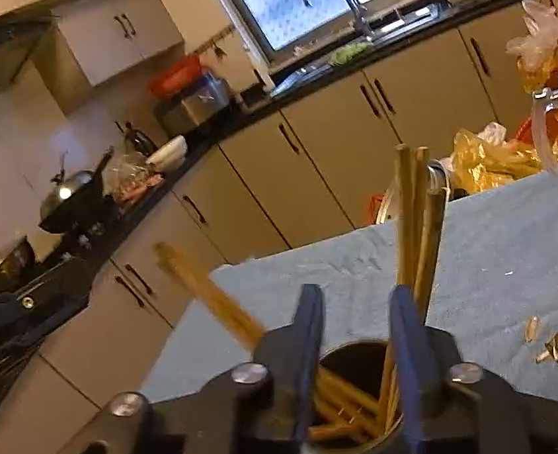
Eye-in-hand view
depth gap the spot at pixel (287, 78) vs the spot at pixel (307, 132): 30cm
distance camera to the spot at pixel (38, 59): 157cm
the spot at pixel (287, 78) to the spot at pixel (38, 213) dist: 130cm
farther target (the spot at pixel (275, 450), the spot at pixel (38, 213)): The spot at pixel (38, 213)
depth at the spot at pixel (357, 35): 172cm
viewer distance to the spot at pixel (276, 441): 7cm
